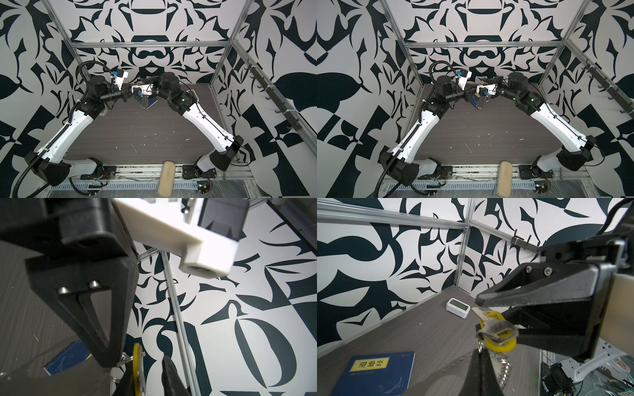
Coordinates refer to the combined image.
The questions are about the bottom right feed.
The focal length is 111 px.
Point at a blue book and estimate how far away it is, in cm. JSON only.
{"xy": [373, 374], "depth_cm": 35.4}
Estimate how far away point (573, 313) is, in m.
0.095
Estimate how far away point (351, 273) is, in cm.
36.6
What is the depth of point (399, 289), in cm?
53.6
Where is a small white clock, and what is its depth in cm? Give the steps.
Location: (457, 308)
Opposite edges: (447, 302), (468, 313)
Apparent size = sqrt((468 - 447)^2 + (313 - 302)^2) = 24 px
Actual size ≈ 14.2 cm
Distance from the camera = focal length * actual size / apparent size = 111 * 14.2 / 24 = 65.7 cm
